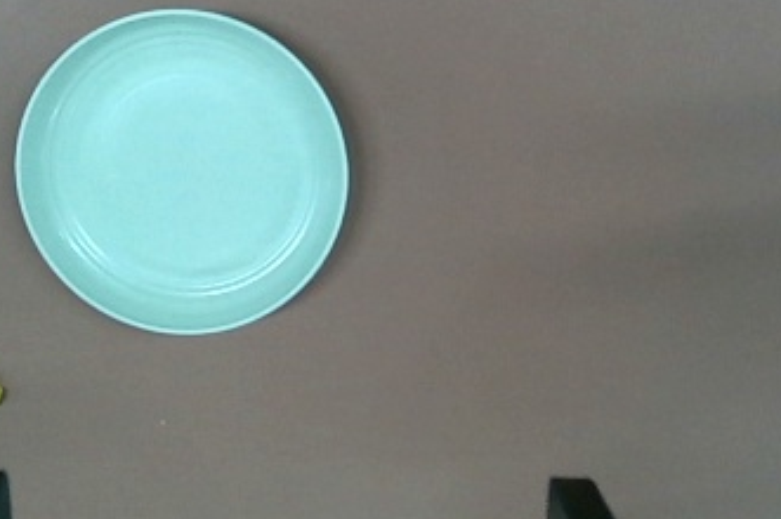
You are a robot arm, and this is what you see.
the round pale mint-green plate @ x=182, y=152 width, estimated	198mm
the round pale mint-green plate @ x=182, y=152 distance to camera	562mm
